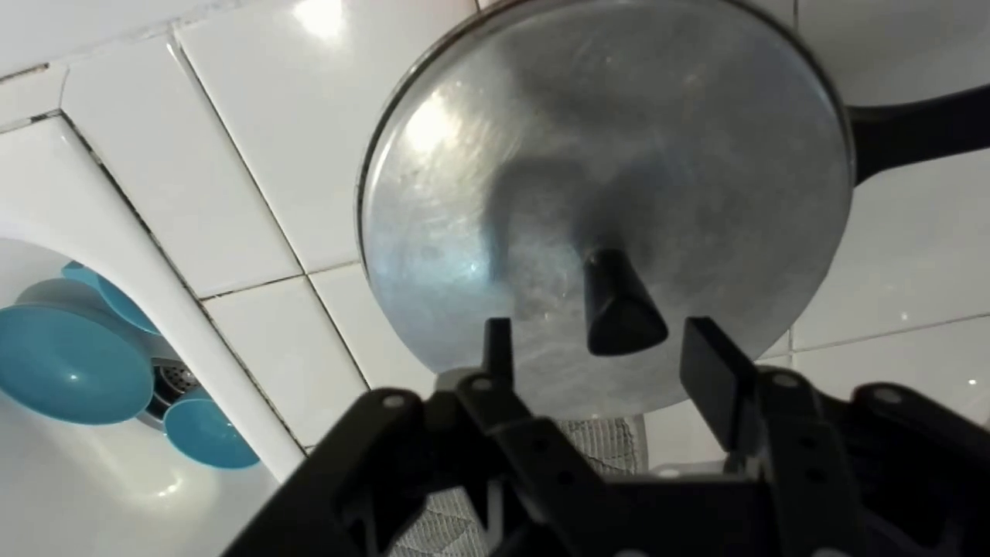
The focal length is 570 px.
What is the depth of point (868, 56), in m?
0.213
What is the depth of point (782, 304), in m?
0.189
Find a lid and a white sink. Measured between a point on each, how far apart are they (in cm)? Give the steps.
Lid: at (479, 233), depth ≈ 17.4 cm
White sink: at (97, 209), depth ≈ 24.6 cm
Offset in the image plane ≈ 16.9 cm
Depth offset = 24.6 − 17.4 = 7.2 cm
Total distance = √(offset in the image plane² + depth offset²) = √(16.9² + 7.2²) = 18.4 cm
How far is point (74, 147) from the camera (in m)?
0.231
